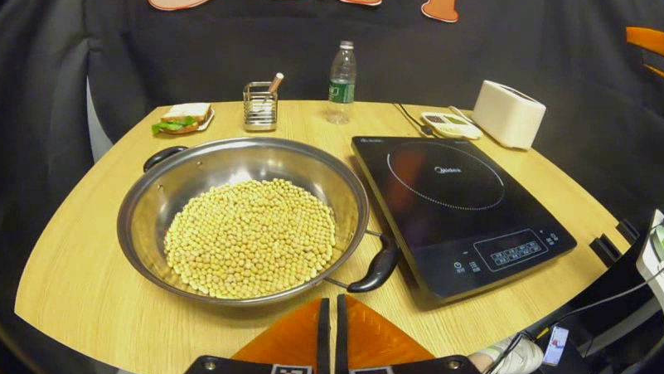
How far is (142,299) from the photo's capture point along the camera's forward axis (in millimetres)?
213

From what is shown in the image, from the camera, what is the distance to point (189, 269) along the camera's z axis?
247 mm

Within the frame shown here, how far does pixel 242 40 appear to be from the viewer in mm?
693

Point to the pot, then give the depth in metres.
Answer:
(244, 216), 0.323 metres

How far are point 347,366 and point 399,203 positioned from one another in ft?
0.867

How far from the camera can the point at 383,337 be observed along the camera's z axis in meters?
0.104

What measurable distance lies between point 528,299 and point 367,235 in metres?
0.248

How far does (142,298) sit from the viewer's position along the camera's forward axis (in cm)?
21.4

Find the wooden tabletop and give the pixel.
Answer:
(85, 287)

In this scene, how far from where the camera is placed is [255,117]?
0.563 meters

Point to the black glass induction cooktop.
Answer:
(459,208)

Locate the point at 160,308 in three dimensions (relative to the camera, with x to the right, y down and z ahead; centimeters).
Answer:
(-18.2, 15.0, 21.1)

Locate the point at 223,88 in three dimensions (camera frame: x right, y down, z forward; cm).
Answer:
(-37.6, -38.2, 80.1)

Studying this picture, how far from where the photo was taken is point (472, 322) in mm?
229

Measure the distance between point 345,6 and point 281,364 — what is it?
3.083 ft

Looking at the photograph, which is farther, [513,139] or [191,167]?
[513,139]

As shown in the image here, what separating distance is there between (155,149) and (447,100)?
103.9cm

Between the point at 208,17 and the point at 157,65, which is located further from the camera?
the point at 157,65

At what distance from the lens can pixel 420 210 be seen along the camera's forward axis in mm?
320

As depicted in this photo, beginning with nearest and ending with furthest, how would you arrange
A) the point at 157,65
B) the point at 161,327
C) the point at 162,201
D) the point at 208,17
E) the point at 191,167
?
the point at 161,327 → the point at 162,201 → the point at 191,167 → the point at 208,17 → the point at 157,65
